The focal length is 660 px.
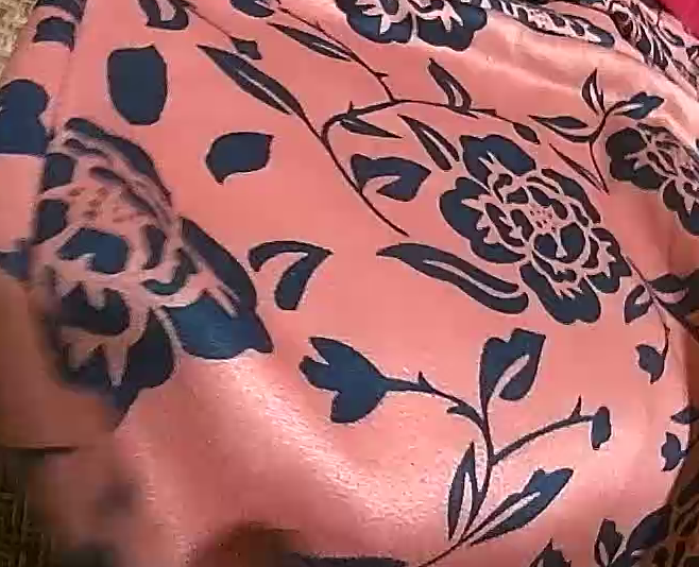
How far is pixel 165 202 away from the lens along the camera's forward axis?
5.07 inches

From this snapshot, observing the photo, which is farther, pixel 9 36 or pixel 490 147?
pixel 490 147

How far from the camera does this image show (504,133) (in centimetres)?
22.2

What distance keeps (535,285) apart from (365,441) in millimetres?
78

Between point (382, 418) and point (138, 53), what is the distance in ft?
0.338

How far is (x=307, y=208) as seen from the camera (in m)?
0.151

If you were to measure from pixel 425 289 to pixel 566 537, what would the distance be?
0.082 meters

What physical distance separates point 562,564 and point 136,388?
13.4 centimetres

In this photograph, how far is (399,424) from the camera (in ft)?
0.458

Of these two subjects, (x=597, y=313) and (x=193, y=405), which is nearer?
(x=193, y=405)

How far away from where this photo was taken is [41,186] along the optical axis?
110mm

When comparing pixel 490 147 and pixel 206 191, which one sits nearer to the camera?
pixel 206 191

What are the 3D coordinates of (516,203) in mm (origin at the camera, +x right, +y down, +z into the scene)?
(53, -25, 199)

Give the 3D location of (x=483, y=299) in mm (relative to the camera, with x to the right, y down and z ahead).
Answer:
(35, 4, 169)

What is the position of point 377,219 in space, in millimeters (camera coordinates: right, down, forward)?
(7, -16, 162)

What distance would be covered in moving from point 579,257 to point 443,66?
86 mm

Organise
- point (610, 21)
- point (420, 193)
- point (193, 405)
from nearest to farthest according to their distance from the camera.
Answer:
point (193, 405) < point (420, 193) < point (610, 21)

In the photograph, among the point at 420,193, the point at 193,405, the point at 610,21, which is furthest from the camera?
the point at 610,21

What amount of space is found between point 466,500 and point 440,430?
1.9cm

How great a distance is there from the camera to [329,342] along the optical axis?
136mm

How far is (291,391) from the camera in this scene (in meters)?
0.124

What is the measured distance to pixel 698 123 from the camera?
0.914 ft

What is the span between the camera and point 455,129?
207 mm
